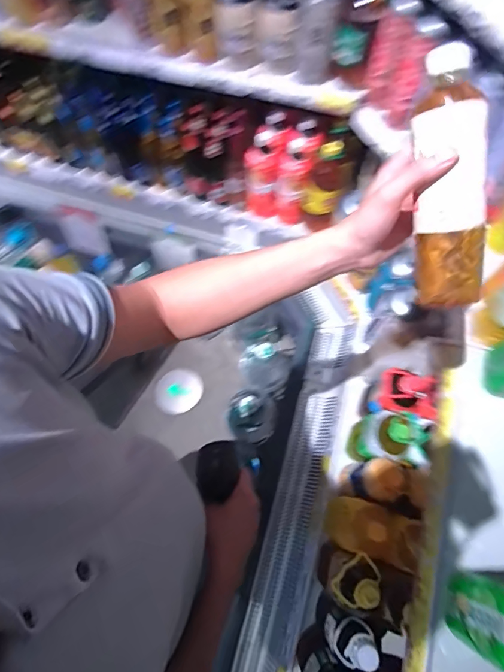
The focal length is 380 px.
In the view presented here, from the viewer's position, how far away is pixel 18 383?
10.00 inches

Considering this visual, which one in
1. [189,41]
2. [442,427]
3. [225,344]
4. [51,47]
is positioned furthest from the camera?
[225,344]

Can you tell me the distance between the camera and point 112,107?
1.274 metres

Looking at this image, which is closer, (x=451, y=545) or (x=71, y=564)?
(x=71, y=564)

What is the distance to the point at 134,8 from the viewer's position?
3.276 feet

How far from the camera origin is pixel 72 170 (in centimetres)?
147.7

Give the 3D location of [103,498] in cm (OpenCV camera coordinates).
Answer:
(-11.4, 12.4, 29.5)

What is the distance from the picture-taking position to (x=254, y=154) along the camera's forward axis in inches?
46.36

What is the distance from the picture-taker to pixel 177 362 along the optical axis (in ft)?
5.468

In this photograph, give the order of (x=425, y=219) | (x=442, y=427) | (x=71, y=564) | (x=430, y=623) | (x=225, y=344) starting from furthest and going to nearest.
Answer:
1. (x=225, y=344)
2. (x=442, y=427)
3. (x=430, y=623)
4. (x=425, y=219)
5. (x=71, y=564)

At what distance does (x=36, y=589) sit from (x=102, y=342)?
191mm

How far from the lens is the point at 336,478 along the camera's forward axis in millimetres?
1067

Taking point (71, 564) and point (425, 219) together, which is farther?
point (425, 219)

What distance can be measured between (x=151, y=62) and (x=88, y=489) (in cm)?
120.6

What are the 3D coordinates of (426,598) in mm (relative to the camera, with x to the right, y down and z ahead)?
(268, 403, 591)

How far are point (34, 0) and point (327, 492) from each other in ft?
5.251

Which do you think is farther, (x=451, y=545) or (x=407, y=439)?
(x=407, y=439)

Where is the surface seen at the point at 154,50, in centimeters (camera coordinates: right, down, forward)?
(-27.7, -81.4, 109.5)

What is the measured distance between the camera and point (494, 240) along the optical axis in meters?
0.804

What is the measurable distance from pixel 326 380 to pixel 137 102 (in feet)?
3.634

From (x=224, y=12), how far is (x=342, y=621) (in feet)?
4.555

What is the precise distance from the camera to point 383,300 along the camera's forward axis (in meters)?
1.045

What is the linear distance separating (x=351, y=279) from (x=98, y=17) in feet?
3.557
